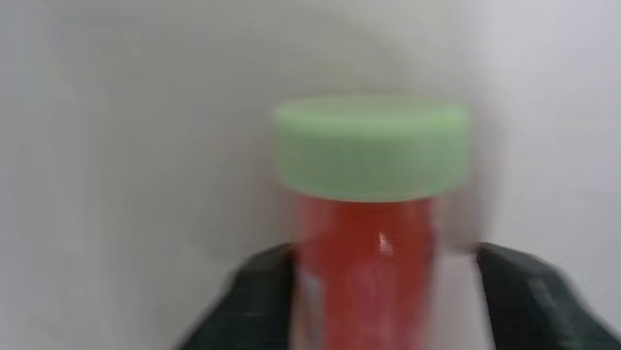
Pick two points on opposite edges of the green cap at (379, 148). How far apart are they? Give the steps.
True size: about 3.8 cm
Edge pixels: (276, 148), (466, 148)
Size in pixels = 466 - 276 = 190 px
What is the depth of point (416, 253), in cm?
8.8
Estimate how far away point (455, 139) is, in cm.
8.3
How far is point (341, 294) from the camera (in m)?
0.087
